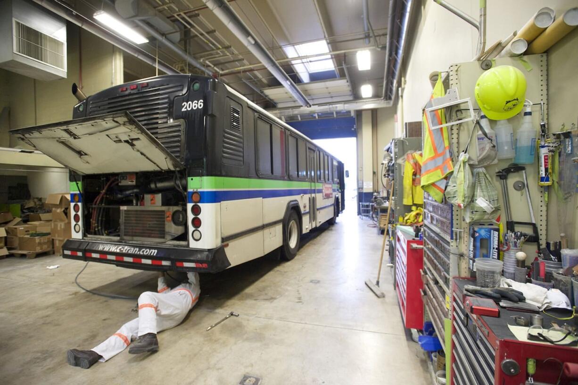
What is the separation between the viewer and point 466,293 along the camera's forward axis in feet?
4.60

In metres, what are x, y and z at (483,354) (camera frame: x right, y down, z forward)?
(0.84, 0.69, 1.14)

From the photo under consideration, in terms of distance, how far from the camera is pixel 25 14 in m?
5.15

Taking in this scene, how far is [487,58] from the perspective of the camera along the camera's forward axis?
188 centimetres

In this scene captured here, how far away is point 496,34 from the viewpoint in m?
2.06

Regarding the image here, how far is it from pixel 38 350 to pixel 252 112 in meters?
3.38

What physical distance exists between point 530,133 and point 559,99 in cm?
26

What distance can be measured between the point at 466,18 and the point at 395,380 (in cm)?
282

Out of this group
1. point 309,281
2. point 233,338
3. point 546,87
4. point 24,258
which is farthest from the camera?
point 24,258

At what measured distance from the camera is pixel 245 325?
280cm

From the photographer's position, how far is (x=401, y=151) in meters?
4.23

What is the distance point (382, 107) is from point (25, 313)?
12.6m

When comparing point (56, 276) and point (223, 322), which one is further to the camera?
point (56, 276)

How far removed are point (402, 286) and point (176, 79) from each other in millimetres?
3373

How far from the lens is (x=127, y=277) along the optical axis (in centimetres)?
438

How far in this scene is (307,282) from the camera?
4.05 m

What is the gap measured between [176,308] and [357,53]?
22.4 feet

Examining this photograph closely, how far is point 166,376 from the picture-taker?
204cm

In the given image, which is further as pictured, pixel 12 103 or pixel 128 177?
pixel 12 103

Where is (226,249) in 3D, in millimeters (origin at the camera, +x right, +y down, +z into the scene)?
(-724, 653, 3059)

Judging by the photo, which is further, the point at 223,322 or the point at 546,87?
the point at 223,322

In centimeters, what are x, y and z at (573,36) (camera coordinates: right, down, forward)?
(162, -89, 151)

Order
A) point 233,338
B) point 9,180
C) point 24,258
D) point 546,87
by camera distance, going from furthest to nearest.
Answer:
point 9,180
point 24,258
point 233,338
point 546,87
